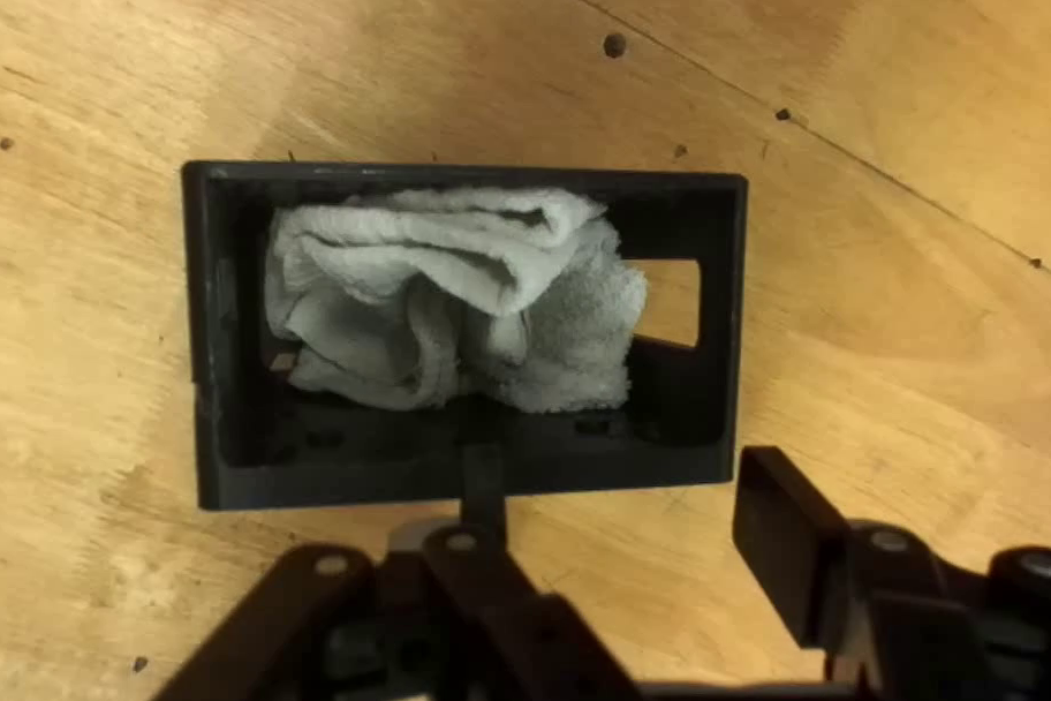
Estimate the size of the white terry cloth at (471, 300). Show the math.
Actual size ≈ 11.2 cm
Edge pixels: (265, 300), (644, 300)
Size in the image = 644 − 265 = 379 px
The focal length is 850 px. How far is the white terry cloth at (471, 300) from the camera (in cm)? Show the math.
Distance from the camera = focal length × actual size ÷ size in the image = 850 × 11.2 ÷ 379 = 25.1 cm
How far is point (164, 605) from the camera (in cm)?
32.7
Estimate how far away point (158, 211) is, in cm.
30.5
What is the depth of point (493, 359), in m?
0.25
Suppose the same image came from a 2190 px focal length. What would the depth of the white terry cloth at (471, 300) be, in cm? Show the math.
Distance from the camera = focal length × actual size ÷ size in the image = 2190 × 11.2 ÷ 379 = 64.7 cm
